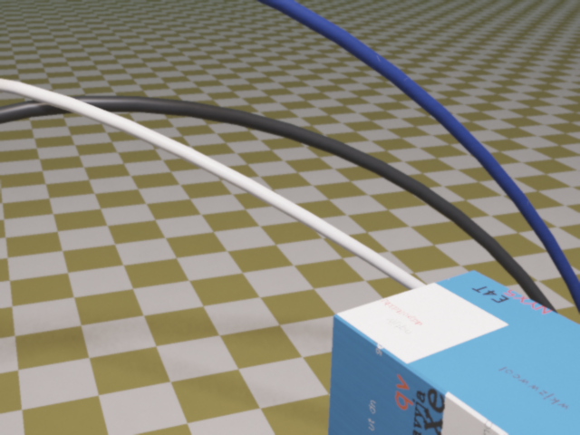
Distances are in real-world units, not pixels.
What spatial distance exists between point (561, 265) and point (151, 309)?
0.358 metres

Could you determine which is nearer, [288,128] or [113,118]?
[113,118]

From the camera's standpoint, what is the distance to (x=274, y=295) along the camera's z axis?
67.6 centimetres

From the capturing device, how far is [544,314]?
253mm

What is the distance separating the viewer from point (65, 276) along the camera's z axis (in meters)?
0.702

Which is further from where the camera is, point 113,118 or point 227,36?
point 227,36

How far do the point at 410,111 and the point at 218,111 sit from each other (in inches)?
36.42

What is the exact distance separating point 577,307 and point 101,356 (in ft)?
1.119

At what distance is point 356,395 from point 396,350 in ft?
0.088

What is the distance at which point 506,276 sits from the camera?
71.9cm

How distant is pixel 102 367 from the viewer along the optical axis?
22.38 inches

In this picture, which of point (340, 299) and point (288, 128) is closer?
point (288, 128)

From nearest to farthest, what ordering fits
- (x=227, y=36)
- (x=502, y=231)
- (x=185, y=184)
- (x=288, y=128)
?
(x=288, y=128), (x=502, y=231), (x=185, y=184), (x=227, y=36)

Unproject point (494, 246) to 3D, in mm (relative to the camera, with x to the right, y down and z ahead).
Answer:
(117, 17, 446)

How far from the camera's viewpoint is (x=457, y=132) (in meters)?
0.364

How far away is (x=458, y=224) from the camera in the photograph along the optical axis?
0.442m

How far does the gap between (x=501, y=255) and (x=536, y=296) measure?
3.2 centimetres

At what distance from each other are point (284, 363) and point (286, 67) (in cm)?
110.1

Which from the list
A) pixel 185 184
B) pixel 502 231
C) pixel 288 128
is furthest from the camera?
pixel 185 184

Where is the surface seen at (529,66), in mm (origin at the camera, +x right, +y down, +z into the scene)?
(507, -319, 1654)

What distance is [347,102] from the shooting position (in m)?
1.327

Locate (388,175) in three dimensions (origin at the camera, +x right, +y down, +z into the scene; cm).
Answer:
(5.4, -2.3, 42.6)

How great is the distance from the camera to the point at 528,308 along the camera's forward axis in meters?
0.257
